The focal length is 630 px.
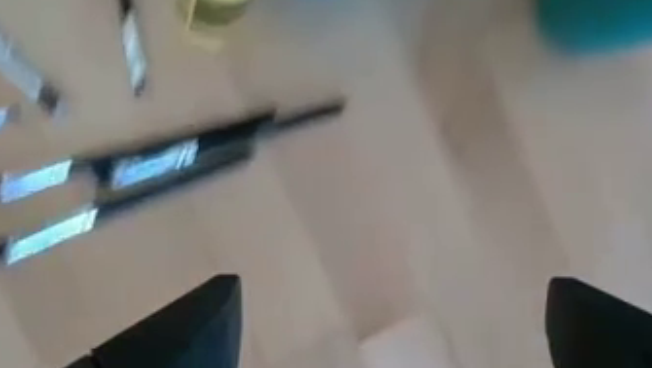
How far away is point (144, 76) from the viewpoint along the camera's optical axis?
1.040 feet

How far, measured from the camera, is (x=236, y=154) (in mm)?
325

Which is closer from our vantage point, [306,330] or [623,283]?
[306,330]

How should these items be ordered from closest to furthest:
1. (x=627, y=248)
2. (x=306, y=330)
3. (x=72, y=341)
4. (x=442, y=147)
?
1. (x=72, y=341)
2. (x=306, y=330)
3. (x=442, y=147)
4. (x=627, y=248)

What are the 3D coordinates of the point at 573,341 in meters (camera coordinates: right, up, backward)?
(0.038, -0.024, -0.095)

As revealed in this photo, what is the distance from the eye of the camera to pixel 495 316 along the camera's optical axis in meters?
0.36

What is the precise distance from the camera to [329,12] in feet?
1.13

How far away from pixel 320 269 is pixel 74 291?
12.1 cm

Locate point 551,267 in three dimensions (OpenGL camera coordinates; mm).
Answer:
(135, -50, -372)

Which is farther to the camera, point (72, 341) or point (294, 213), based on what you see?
point (294, 213)

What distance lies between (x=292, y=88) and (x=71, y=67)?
109mm

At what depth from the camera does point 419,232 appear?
0.35 meters

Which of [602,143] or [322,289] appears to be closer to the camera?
[322,289]

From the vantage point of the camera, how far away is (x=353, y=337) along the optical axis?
0.34 m

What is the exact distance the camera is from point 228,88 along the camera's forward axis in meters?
0.33

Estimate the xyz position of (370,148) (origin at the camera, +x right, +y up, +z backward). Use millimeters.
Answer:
(25, 19, -346)

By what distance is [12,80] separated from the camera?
30.1 centimetres

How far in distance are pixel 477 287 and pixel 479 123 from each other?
9.4 cm

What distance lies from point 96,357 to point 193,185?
0.25 meters

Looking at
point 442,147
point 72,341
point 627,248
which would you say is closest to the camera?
point 72,341

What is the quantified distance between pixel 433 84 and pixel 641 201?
157mm

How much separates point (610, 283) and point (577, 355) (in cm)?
32.1

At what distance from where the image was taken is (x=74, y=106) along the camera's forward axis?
30.7 centimetres
